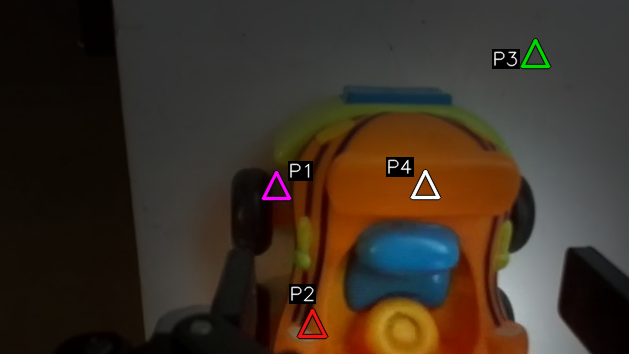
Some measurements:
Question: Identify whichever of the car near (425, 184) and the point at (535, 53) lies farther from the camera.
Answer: the point at (535, 53)

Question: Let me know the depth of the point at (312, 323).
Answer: roughly 14.6 cm

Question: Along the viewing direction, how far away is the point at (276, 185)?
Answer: roughly 19.1 cm

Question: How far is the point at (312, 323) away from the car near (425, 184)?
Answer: roughly 4.6 cm

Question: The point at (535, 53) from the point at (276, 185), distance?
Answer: roughly 9.4 cm

